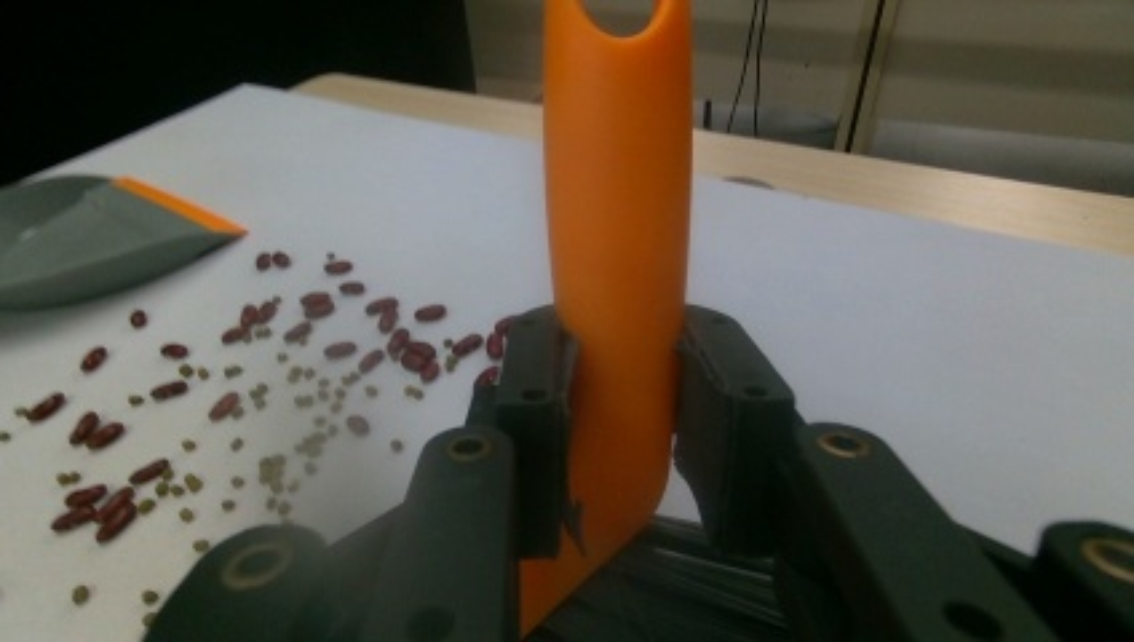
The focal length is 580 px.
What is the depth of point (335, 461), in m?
0.239
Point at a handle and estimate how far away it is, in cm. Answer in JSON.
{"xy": [616, 242], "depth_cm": 8.2}
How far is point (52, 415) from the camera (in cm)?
27.8
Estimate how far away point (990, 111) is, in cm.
118.6
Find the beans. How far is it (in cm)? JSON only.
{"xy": [225, 407], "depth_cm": 26.5}
